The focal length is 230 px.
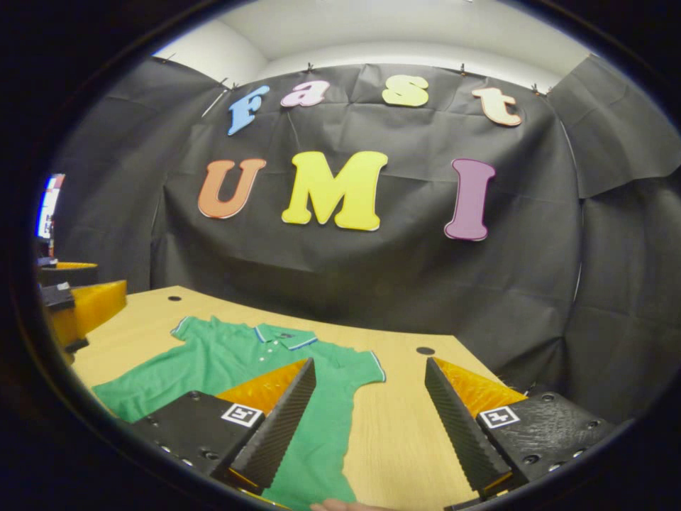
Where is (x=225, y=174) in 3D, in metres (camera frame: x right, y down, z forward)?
(-0.524, -0.402, 0.860)

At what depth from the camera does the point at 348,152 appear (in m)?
0.760

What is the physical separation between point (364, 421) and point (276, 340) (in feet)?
1.064

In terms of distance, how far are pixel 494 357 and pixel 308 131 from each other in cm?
119.8

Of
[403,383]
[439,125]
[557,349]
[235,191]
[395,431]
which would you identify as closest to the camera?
[395,431]

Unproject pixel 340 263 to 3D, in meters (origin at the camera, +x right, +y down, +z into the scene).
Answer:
(0.001, 0.031, 0.756)

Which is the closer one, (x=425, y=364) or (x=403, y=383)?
(x=403, y=383)

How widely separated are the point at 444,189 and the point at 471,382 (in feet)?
2.335

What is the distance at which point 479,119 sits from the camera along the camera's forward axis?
24.26 inches

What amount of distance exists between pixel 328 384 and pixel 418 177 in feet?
2.369

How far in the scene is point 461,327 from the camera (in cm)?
67.0

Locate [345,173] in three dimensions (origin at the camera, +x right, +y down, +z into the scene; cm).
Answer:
(0.8, -32.9, 75.9)

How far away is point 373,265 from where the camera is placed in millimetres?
739

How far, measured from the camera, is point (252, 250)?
2.680 feet

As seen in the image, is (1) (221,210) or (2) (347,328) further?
(1) (221,210)

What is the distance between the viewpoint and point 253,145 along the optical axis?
0.853m

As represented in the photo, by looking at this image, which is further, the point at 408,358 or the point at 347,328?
the point at 347,328

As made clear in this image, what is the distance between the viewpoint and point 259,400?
83mm

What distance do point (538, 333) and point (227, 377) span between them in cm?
89.2

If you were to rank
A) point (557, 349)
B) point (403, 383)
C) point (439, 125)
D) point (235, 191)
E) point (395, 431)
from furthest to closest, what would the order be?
point (235, 191)
point (439, 125)
point (557, 349)
point (403, 383)
point (395, 431)

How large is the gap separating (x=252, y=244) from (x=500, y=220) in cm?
89.1

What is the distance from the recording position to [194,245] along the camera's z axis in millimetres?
868

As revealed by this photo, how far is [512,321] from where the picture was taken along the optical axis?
0.560 meters
